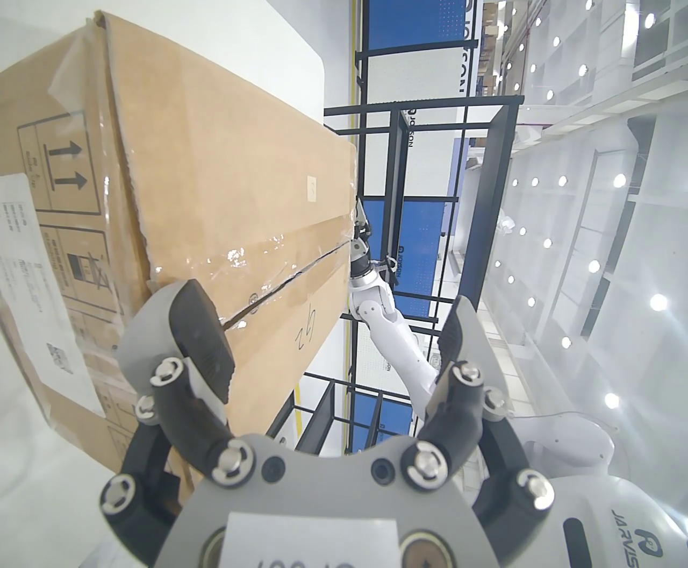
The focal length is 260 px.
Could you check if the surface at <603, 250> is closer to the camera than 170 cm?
No.
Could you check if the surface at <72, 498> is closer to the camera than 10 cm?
No.
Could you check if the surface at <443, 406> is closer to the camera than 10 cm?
Yes.
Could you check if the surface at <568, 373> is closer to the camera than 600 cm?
Yes.
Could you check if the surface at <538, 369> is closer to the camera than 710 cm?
Yes.
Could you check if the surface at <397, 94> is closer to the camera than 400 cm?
Yes.
